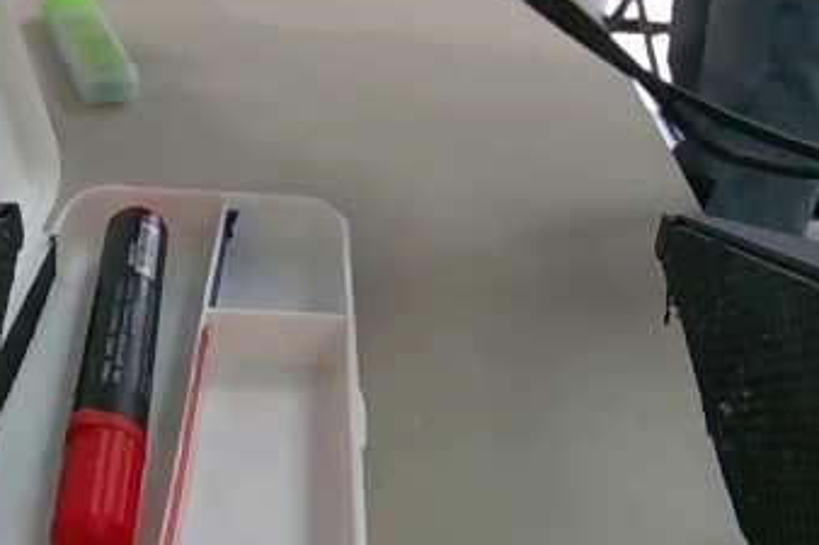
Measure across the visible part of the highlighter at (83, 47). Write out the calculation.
Real size ≈ 2.6 cm
Edge pixels: (58, 60), (112, 33)
Size in the image = sqrt((112 - 58)^2 + (60 - 33)^2) = 60 px
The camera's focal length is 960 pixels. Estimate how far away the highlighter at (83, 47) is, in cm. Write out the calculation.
Distance from the camera = focal length * real size / size in the image = 960 * 2.6 / 60 = 41.6 cm
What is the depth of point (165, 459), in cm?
21.9
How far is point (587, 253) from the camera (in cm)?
30.6
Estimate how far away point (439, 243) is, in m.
0.309
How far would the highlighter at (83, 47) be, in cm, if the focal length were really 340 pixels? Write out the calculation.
Distance from the camera = focal length * real size / size in the image = 340 * 2.6 / 60 = 14.7 cm
